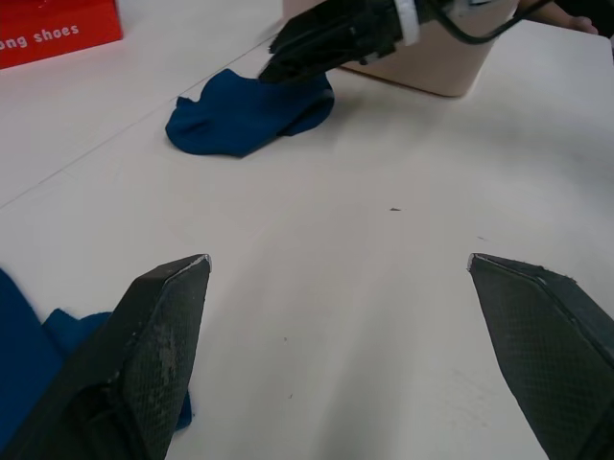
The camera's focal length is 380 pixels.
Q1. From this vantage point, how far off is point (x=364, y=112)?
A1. 349 millimeters or so.

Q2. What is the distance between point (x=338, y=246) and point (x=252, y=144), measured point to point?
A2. That's roughly 115 millimeters.

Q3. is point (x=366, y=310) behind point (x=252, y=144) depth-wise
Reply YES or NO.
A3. NO

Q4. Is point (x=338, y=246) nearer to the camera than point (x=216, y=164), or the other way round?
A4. Point (x=338, y=246) is nearer.

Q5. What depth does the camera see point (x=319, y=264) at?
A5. Depth: 231 millimeters.

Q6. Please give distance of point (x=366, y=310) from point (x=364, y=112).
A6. I'd say 206 millimeters.

